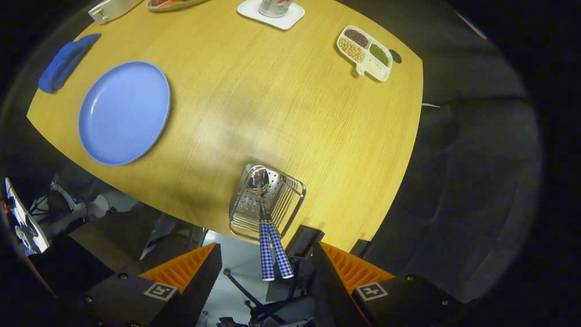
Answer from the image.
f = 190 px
So how far away from us is the blue plate located at 125,112 in this picture?
Measured from the camera, the blue plate located at 125,112 is 22.1 cm away.
Estimate depth: the wooden table located at 272,104.
The camera is separated from the wooden table located at 272,104 by 31.0 cm.
how about the point at 362,157, is it farther than 50 cm from the camera
(yes/no)
No
The point at 164,286 or the point at 222,154: which one is nearer the camera?
Comparing how far the point at 164,286 and the point at 222,154 are from the camera, the nearer is the point at 164,286.
